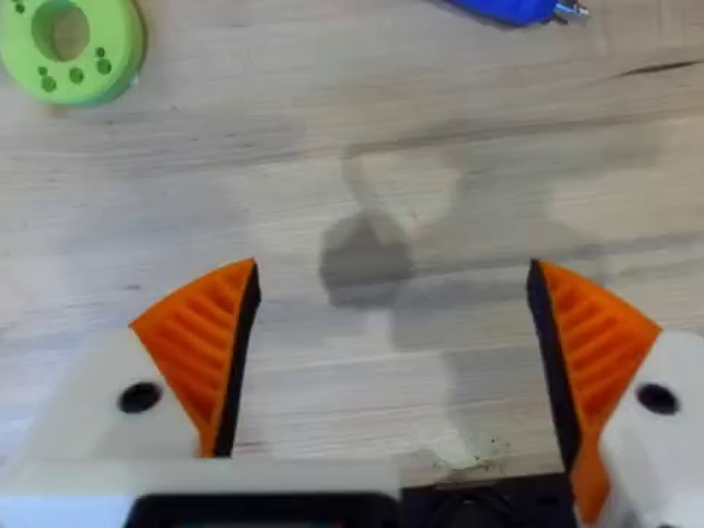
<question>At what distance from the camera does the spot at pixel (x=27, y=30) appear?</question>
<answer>35.3 cm</answer>
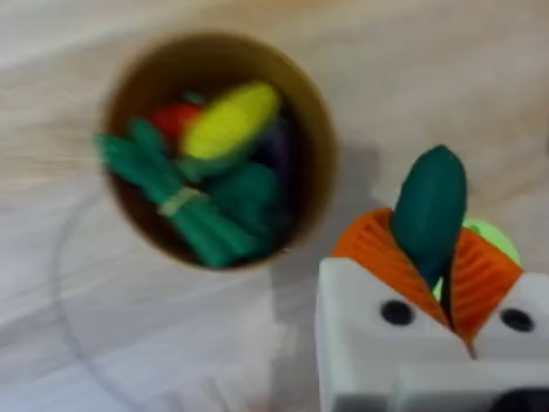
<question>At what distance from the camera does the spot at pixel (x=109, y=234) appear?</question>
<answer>34.9 cm</answer>
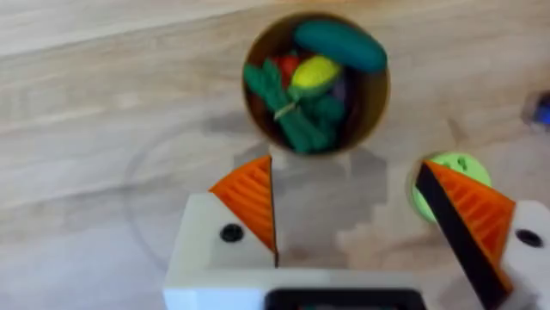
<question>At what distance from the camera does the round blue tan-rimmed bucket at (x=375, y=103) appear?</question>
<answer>30.4 cm</answer>
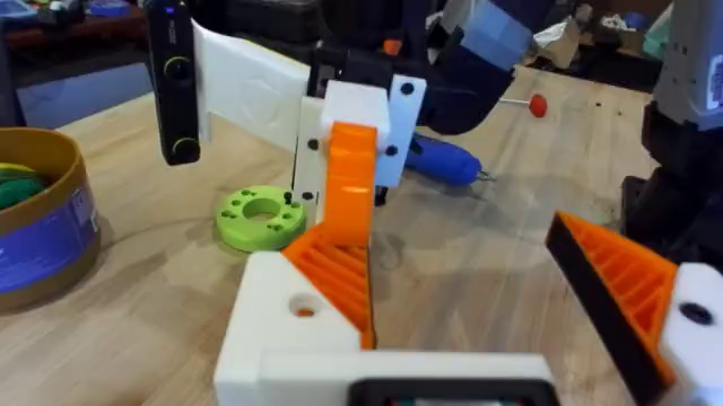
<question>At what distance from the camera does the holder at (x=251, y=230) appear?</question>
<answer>39.2 cm</answer>
